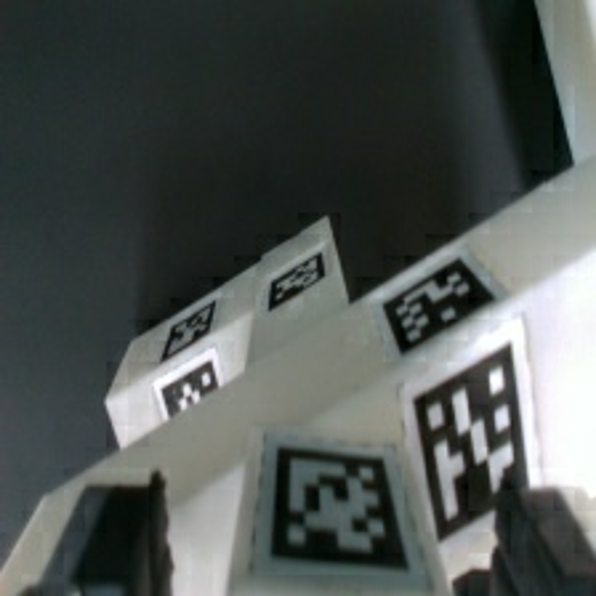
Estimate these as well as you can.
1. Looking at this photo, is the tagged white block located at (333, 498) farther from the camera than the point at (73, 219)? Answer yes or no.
No.
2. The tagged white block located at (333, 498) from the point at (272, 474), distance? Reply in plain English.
About 1.1cm, straight-line.
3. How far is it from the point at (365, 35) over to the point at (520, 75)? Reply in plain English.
I get 6.3cm.
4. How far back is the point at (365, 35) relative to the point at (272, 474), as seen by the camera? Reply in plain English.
Around 9.6cm, I think.
